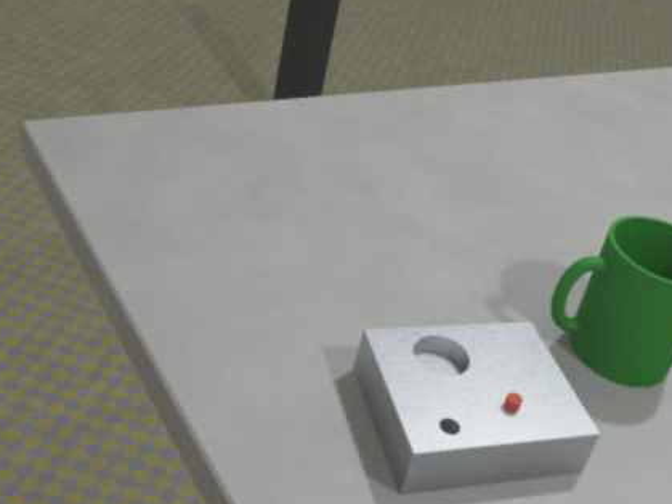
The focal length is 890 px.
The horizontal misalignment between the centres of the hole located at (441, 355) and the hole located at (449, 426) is 5.7 cm.
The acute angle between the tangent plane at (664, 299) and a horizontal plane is 89°.
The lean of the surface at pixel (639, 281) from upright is 0°.
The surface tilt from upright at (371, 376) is 0°.
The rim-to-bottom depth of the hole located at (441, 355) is 1.2 cm.
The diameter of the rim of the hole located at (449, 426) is 1.2 cm.
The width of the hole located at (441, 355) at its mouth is 3.5 cm.
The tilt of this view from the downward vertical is 54°.
